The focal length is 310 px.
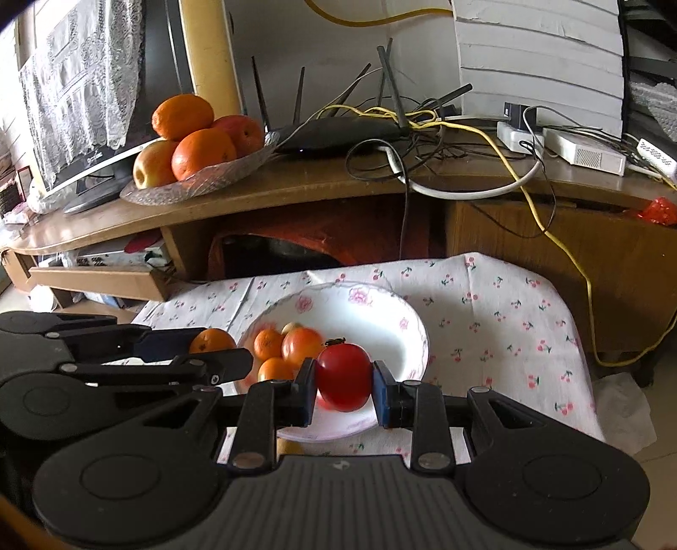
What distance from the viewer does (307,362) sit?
135mm

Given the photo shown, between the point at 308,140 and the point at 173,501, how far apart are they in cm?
46.7

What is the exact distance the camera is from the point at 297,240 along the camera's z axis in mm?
430

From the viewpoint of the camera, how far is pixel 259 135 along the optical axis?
0.394 meters

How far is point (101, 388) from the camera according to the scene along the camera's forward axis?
0.083 m

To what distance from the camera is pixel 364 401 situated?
0.136 meters

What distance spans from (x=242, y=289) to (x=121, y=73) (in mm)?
551

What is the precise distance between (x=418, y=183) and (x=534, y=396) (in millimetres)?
242

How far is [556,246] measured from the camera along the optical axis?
0.308 meters

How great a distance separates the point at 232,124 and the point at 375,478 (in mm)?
440

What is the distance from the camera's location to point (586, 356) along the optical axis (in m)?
0.354

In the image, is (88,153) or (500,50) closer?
(500,50)

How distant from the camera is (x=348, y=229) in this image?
44.0cm

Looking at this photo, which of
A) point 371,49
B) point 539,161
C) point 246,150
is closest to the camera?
point 539,161

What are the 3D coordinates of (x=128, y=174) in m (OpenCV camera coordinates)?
(-0.586, -0.330, 0.681)

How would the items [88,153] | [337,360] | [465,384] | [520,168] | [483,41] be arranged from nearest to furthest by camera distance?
[337,360]
[465,384]
[520,168]
[483,41]
[88,153]

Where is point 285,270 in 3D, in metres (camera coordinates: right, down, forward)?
(-0.090, -0.038, 0.504)

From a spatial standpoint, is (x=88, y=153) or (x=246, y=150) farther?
(x=88, y=153)

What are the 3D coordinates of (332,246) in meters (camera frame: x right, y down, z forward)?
(-0.012, -0.064, 0.423)

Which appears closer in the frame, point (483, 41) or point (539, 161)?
point (539, 161)

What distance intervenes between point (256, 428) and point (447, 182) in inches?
12.41

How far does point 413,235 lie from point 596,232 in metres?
0.288

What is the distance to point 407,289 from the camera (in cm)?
35.2
